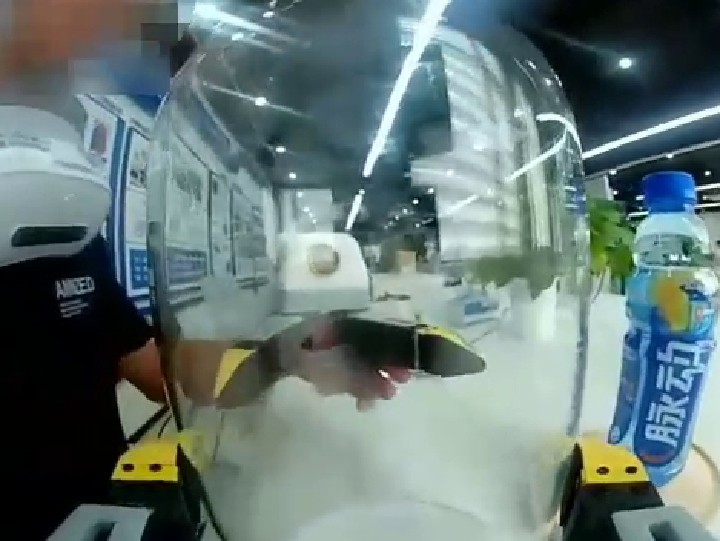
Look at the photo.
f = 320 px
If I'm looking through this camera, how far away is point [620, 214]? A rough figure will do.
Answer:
approx. 0.5 m
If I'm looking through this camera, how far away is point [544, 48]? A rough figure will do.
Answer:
approx. 2.1 m
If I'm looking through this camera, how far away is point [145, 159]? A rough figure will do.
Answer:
approx. 1.8 m
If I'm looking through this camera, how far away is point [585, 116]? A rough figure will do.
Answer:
approx. 2.8 m
